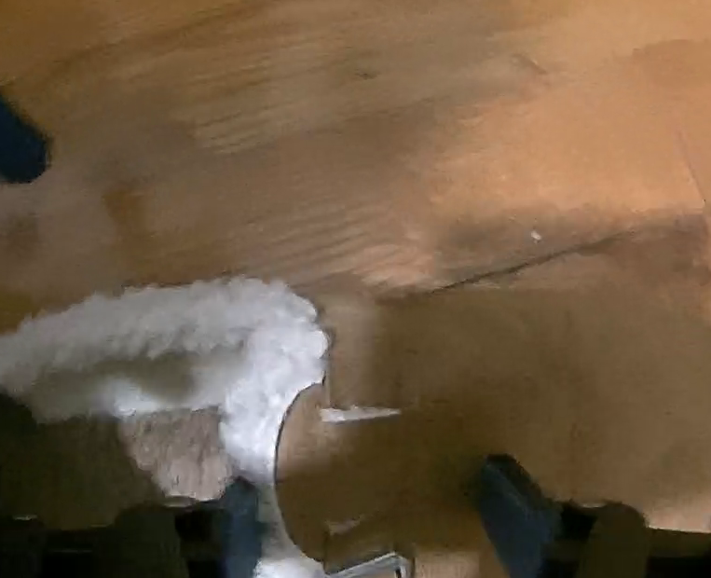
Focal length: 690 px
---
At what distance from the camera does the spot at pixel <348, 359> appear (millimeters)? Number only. 267
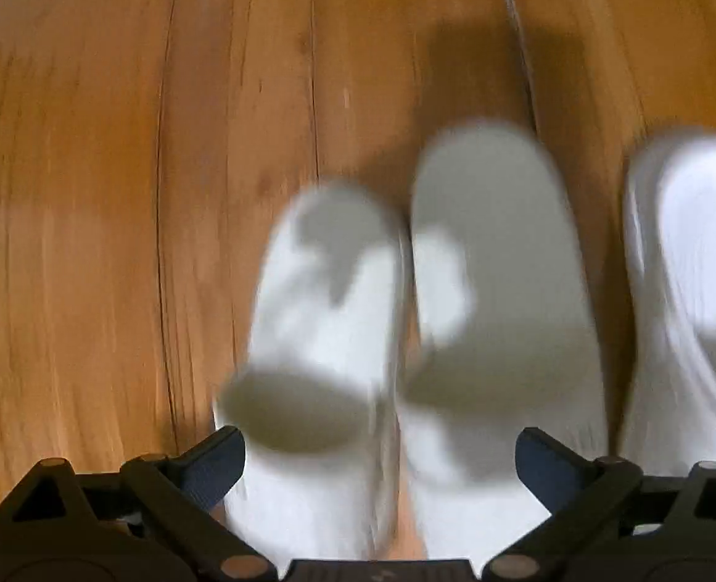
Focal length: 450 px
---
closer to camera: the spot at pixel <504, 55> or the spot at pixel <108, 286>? spot at pixel <504, 55>
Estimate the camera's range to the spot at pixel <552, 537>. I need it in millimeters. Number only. 58
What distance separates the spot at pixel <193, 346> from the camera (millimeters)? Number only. 382
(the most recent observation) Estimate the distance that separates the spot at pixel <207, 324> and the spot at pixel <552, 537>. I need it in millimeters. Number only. 357
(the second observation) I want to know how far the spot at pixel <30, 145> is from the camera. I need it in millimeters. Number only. 482
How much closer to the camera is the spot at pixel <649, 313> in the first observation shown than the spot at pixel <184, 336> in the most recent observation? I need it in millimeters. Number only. 120
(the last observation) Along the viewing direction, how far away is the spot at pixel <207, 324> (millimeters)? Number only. 378
